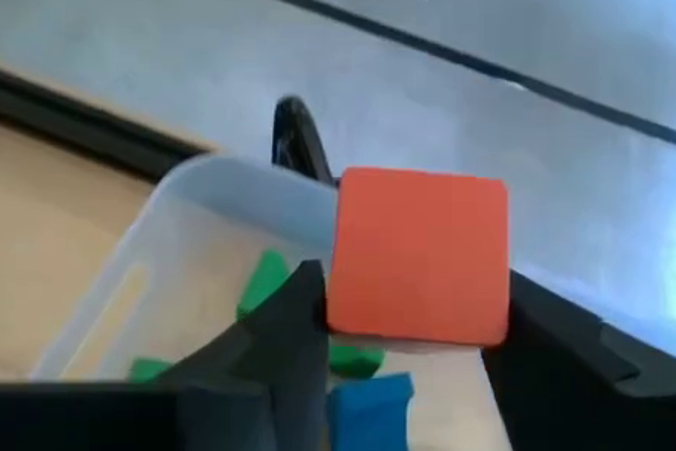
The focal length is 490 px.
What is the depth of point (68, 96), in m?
0.247
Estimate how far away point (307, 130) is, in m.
0.234
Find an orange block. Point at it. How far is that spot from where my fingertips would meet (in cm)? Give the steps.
Where the fingertips would meet: pixel (400, 289), depth ≈ 10.9 cm
Orange block: pixel (421, 259), depth ≈ 8.7 cm
Forward = object depth − fingertip depth = 8.7 − 10.9 = -2.2 cm
Right of the fingertips ≈ 0.1 cm
Down from the fingertips ≈ -0.9 cm
Straight-line distance = √(forward² + right² + down²) = √((-2.2)² + 0.1² + (-0.9)²) = 2.4 cm
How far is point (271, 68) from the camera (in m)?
1.501
